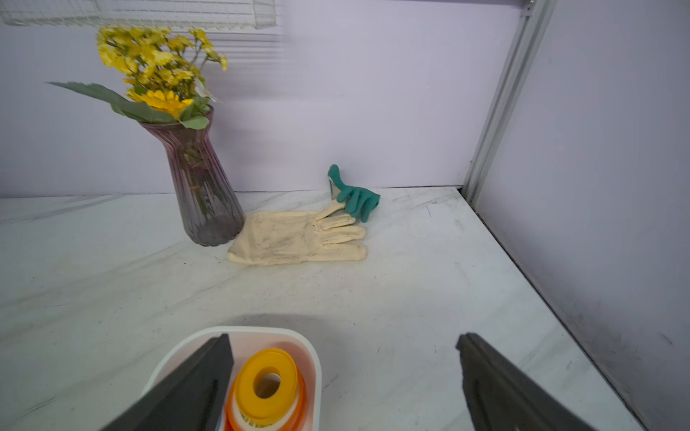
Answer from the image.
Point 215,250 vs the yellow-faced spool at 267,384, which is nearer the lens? The yellow-faced spool at 267,384 is closer.
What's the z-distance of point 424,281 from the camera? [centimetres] Close to 40.2cm.
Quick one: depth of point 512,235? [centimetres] It's about 50.7cm away.
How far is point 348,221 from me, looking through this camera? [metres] Looks like 0.477m.
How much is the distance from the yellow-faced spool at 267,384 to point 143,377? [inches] That's roughly 6.7in.
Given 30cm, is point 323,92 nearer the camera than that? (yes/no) No
